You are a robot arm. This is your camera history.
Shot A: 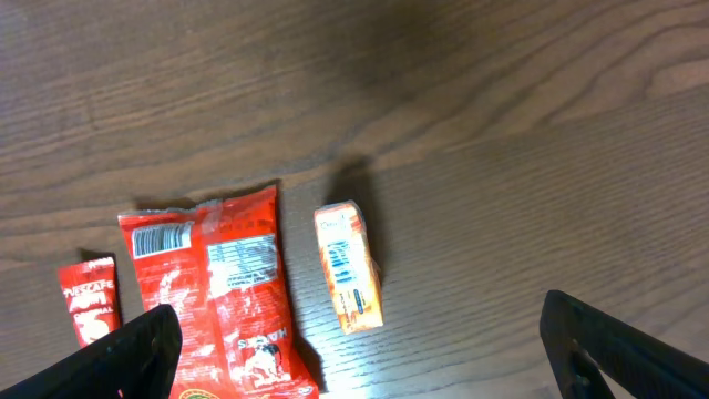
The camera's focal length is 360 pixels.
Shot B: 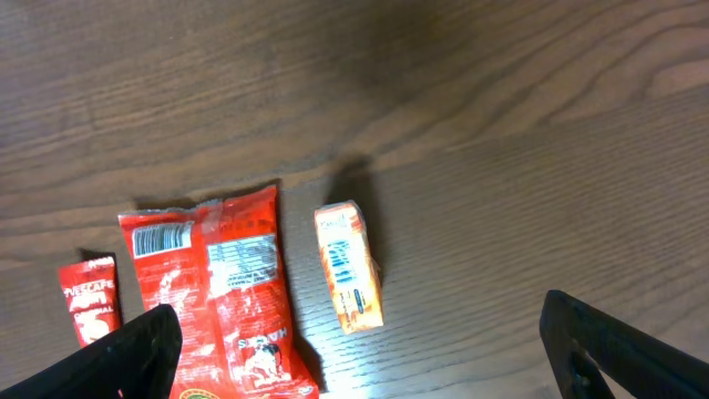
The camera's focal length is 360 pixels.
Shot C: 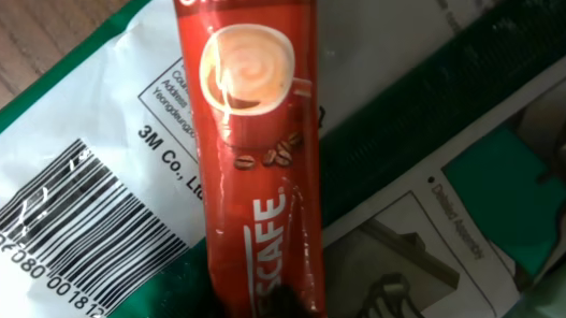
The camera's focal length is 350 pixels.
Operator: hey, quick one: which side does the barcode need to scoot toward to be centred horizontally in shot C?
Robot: right
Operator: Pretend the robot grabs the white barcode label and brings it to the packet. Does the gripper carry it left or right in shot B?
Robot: right
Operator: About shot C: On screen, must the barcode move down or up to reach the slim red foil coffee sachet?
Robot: up
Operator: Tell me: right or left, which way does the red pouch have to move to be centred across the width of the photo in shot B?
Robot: right
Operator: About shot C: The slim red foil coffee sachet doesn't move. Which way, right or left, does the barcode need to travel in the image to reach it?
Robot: right
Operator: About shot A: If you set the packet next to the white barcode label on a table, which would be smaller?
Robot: the white barcode label
